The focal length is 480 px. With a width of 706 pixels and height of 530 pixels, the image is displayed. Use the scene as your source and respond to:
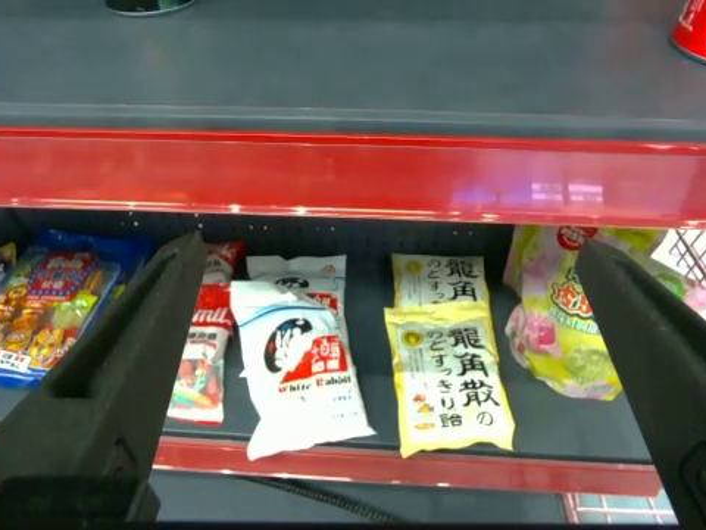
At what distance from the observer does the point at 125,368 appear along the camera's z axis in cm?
8.3

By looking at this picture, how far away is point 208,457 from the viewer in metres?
0.452

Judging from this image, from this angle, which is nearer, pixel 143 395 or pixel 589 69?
pixel 143 395

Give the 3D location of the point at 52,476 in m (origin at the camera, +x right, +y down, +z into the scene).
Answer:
(-0.040, 0.028, 0.065)

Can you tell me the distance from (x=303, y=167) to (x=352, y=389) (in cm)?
29.4

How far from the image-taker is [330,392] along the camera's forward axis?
17.54 inches

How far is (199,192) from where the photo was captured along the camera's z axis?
0.218m

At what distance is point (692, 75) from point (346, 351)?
34.7cm

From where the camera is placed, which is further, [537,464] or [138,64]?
[537,464]

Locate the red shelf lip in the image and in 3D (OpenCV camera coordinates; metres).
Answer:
(359, 170), at (0.003, -0.041, 0.210)

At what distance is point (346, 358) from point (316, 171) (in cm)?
29.0

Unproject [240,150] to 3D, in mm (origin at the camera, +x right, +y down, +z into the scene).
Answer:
(-48, -49, 210)

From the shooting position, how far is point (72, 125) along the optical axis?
0.715ft

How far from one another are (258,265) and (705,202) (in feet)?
1.450

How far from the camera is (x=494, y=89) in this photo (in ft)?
0.713

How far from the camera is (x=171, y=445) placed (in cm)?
45.3

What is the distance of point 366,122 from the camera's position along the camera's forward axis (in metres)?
0.206

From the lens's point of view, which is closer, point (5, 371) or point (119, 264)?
point (5, 371)
